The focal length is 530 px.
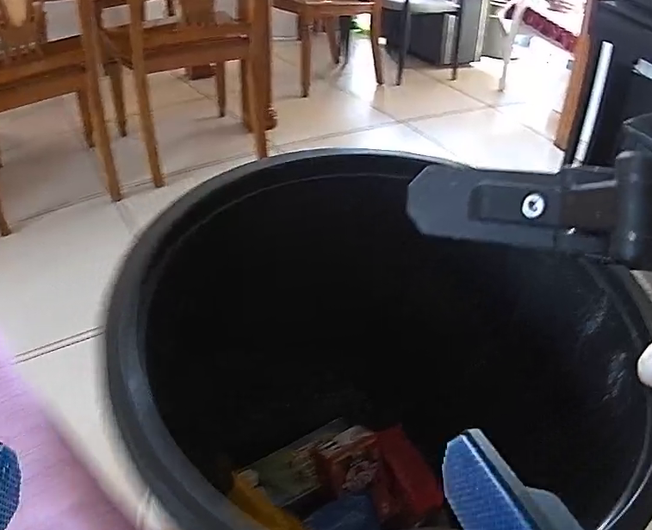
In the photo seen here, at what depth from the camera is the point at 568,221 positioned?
0.409 feet

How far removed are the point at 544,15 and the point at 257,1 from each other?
1.761m

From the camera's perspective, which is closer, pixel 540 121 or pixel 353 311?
pixel 353 311

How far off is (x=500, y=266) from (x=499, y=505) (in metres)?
0.285

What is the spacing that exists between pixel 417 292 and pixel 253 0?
4.920 ft

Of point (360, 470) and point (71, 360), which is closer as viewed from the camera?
point (360, 470)

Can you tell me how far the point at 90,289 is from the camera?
1.312 m

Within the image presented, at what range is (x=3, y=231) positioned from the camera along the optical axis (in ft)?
4.773

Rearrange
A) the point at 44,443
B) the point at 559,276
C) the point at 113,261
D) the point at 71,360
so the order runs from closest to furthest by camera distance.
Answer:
the point at 44,443, the point at 559,276, the point at 71,360, the point at 113,261

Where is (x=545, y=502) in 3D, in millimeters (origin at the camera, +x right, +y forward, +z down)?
(41, 82, 41)

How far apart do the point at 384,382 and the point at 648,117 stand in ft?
4.530

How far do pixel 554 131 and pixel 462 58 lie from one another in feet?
2.926

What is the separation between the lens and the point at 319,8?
2.307 metres

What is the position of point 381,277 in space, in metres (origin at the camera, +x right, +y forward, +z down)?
(0.041, 0.390, 0.009)

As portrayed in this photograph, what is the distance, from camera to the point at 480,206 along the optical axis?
0.466 ft

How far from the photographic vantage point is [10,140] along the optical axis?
6.479 ft

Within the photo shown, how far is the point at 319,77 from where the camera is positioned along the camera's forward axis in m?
2.712

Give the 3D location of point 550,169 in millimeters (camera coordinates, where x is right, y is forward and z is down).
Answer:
(997, 2166, -420)

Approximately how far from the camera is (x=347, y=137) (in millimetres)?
2162

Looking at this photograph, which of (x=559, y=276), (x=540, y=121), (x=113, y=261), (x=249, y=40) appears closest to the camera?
(x=559, y=276)

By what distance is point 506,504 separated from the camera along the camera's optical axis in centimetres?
8.5

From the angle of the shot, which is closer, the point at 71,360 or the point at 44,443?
the point at 44,443

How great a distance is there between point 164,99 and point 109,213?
3.154 feet
